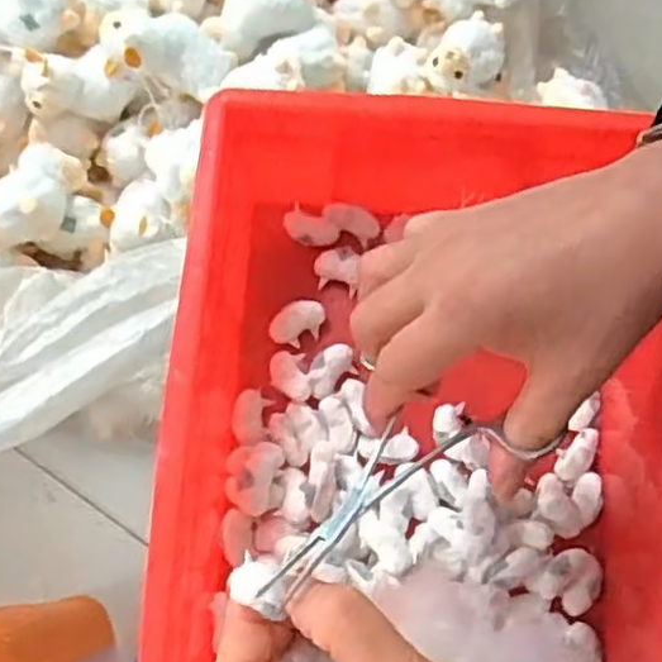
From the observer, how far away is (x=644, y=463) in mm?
451

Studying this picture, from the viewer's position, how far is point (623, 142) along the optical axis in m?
0.436

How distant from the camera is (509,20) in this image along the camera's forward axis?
3.086ft

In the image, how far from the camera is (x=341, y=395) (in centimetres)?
46.0

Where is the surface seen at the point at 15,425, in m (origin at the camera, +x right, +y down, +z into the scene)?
(-0.234, 0.072, 0.613)

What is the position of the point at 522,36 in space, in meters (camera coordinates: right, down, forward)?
(0.217, -0.331, 0.953)

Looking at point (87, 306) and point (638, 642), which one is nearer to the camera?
point (638, 642)

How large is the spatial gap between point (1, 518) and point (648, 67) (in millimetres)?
859

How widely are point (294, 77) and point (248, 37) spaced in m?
0.081

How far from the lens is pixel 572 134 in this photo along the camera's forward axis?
434 mm

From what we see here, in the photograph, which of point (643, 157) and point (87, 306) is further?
point (87, 306)

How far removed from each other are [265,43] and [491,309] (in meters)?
0.689

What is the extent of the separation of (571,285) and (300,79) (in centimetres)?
62.7

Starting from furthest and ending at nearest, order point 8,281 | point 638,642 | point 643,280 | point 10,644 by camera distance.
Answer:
point 8,281, point 10,644, point 638,642, point 643,280

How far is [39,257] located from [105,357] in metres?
0.324

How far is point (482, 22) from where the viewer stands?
2.990 ft

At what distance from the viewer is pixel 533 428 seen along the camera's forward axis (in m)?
0.312

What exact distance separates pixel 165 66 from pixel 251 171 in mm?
422

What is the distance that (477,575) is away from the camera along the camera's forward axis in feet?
1.379

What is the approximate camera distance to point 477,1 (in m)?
0.931

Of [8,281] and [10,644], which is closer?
[10,644]

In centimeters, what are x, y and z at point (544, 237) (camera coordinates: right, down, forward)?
(7.7, -3.3, 29.5)

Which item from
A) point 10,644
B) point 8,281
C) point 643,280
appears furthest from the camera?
point 8,281
